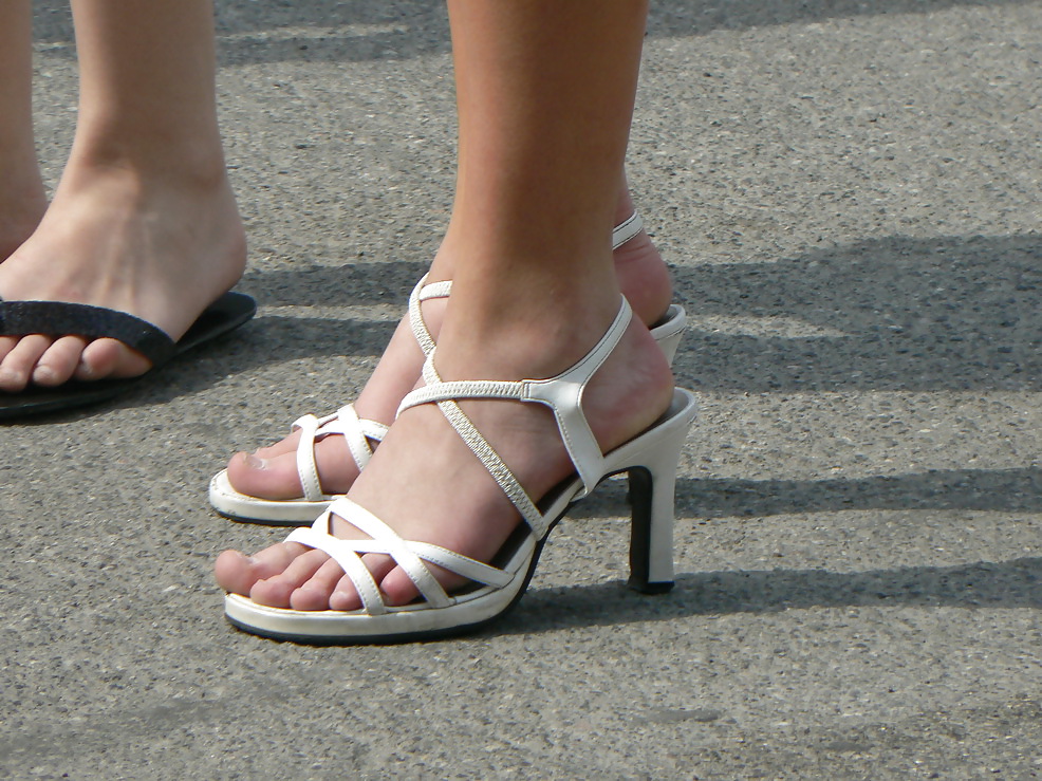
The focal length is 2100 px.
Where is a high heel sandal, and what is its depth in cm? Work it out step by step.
Position in the image: (374, 431)
Opposite edges: (218, 512), (640, 228)
Apparent size = sqrt((640 - 218)^2 + (512 - 228)^2) = 509 px
Physical size ≈ 24.0 cm
Depth = focal length * physical size / apparent size = 2100 * 24.0 / 509 = 99.0 cm
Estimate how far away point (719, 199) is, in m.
1.42
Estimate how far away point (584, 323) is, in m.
0.89
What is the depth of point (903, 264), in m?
1.30
